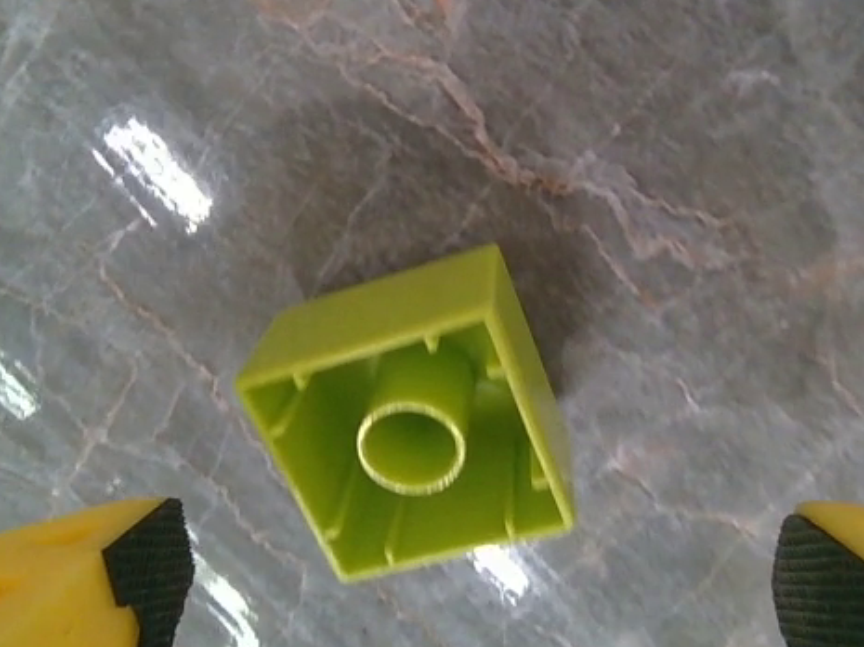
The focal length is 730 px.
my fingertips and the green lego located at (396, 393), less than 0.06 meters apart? Yes.
